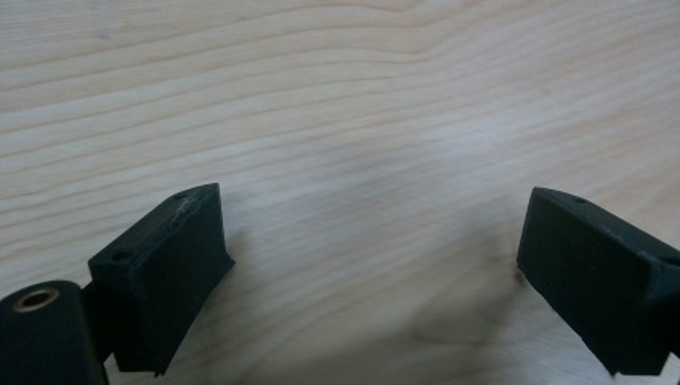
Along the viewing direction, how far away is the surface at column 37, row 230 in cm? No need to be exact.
About 10 centimetres.

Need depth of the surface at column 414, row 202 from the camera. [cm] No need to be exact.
About 11 centimetres.

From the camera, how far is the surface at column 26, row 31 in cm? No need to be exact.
About 13 centimetres.

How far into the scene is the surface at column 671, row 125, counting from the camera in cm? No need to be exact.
About 12 centimetres.

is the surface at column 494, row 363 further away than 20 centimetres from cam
No.

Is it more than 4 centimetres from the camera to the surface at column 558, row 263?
Yes.

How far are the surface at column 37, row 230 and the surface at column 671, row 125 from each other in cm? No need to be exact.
About 21 centimetres.

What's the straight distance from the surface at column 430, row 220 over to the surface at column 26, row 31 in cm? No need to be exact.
About 17 centimetres.

